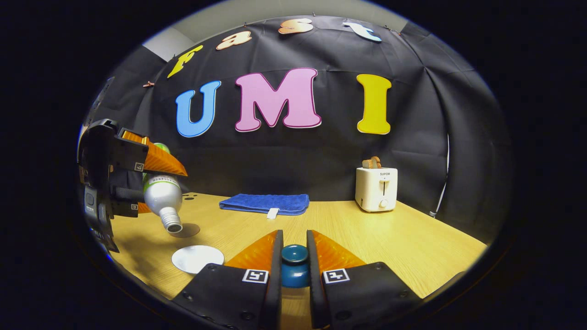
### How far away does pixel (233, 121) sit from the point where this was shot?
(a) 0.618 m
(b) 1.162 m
(a)

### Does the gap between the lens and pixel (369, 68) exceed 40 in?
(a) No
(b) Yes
(a)

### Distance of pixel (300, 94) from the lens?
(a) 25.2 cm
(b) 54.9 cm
(b)

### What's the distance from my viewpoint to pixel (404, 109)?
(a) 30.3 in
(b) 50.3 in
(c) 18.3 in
(c)

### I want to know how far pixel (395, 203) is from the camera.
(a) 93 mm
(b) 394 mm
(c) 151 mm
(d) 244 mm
(b)

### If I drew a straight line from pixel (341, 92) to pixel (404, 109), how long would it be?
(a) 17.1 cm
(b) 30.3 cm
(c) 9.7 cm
(b)

